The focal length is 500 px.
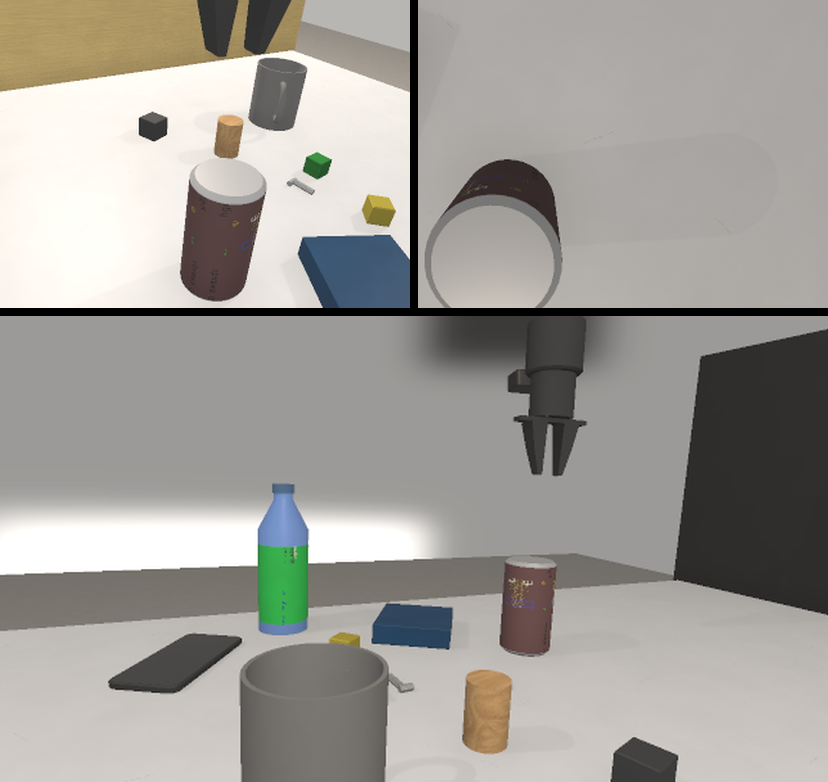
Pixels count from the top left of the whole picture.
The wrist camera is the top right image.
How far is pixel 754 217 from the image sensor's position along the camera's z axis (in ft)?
1.241

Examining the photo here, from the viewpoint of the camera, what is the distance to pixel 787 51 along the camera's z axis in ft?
1.198

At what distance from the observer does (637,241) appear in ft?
1.204

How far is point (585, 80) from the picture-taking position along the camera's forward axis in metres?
0.345

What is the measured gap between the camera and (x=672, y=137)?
0.361m
